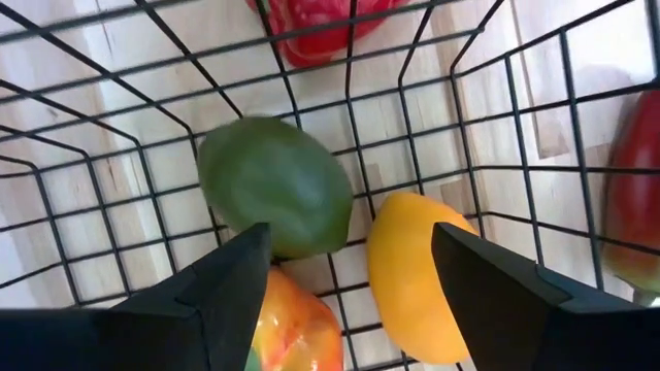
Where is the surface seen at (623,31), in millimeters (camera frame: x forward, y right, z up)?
(175, 156, 80)

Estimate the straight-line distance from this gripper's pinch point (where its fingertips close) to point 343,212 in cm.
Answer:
3.8

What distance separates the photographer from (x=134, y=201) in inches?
7.06

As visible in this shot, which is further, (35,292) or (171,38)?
(35,292)

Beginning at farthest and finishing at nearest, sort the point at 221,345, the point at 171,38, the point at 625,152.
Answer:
the point at 625,152, the point at 171,38, the point at 221,345

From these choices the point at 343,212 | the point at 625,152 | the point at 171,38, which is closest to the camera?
the point at 171,38

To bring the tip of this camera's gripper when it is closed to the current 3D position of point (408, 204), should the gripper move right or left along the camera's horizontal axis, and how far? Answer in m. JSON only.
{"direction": "right", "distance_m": 0.024}

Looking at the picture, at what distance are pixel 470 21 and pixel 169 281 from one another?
183mm

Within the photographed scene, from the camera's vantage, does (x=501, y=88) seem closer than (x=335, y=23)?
No

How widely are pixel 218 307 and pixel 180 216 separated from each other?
129 millimetres

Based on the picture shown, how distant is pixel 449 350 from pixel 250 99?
14.8 centimetres

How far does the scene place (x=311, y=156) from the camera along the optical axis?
0.141 m

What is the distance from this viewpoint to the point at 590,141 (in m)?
0.180

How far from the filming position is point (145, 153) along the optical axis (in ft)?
0.583

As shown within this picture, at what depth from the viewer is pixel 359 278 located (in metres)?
0.184

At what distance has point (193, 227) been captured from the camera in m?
0.181

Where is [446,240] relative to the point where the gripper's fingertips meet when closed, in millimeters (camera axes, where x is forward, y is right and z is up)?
(-12, 24, 2)

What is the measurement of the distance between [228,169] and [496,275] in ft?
0.331

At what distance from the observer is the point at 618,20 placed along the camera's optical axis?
17.4cm

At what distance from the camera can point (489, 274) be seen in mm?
76

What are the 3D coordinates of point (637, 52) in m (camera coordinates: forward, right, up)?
(0.176, 0.165, 0.069)

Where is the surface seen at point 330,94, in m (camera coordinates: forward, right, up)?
(0.175, 0.002, 0.046)

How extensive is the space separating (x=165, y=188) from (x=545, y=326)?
0.175 meters

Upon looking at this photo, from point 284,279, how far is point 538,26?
18.2 cm

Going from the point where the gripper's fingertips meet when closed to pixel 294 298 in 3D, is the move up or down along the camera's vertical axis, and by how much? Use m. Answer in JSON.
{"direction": "down", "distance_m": 0.030}

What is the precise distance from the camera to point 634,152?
16.7 centimetres

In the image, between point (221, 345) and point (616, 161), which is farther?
point (616, 161)
